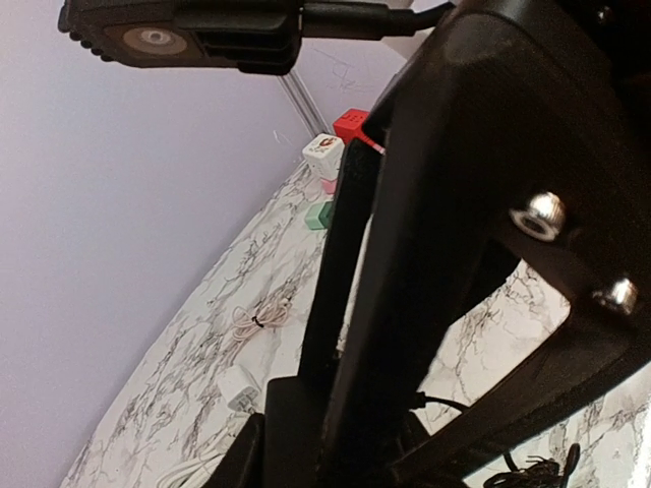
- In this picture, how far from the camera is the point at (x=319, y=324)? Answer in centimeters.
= 9.8
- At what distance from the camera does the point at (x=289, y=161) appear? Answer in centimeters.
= 77.9
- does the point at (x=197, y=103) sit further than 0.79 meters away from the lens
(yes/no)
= No
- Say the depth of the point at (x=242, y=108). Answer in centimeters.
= 67.1
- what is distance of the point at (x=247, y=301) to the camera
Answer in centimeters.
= 51.9
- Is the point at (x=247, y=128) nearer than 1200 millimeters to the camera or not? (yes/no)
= Yes
